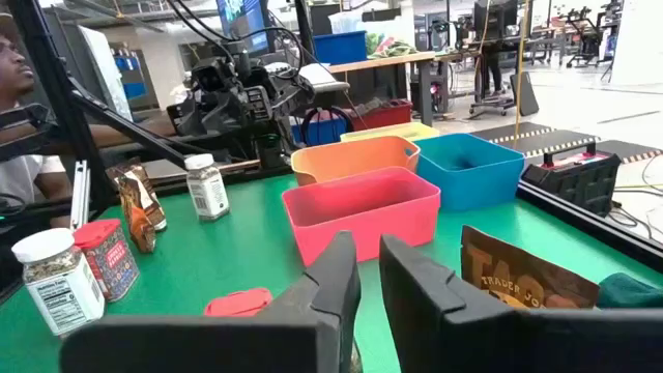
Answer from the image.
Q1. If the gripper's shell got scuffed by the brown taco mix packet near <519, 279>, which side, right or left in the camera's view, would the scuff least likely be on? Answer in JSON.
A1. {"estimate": "left"}

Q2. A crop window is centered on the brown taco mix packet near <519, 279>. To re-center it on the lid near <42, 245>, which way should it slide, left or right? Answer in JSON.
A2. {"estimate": "left"}

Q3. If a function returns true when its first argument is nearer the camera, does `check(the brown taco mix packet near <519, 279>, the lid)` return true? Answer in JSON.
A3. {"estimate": "yes"}

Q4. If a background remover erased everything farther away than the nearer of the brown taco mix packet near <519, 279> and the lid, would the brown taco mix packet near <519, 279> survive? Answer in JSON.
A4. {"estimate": "yes"}

